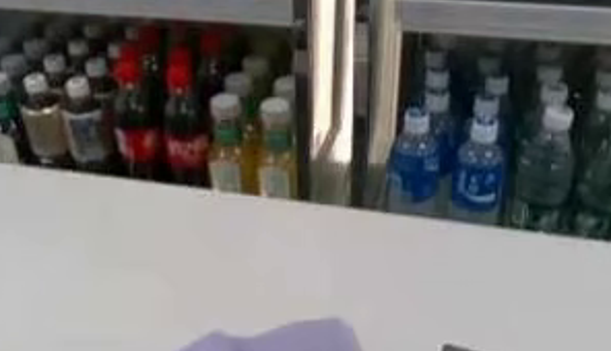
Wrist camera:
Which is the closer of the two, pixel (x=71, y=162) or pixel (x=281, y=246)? Pixel (x=281, y=246).
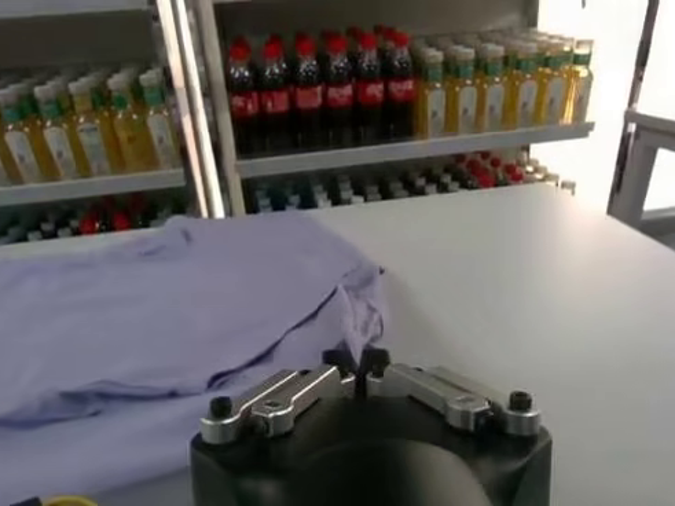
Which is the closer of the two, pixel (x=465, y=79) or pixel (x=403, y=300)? Pixel (x=403, y=300).
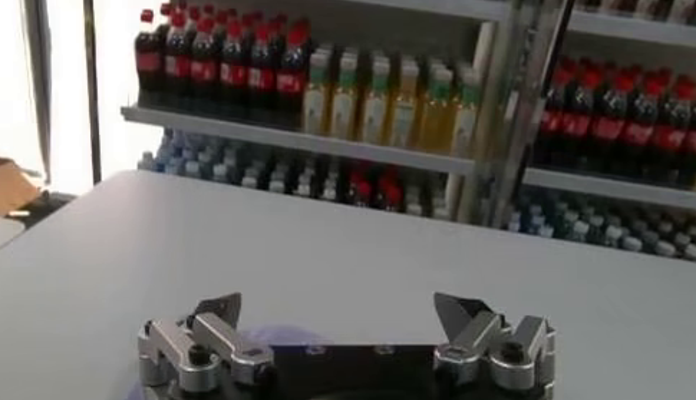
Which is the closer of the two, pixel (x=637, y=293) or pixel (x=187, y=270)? Pixel (x=187, y=270).
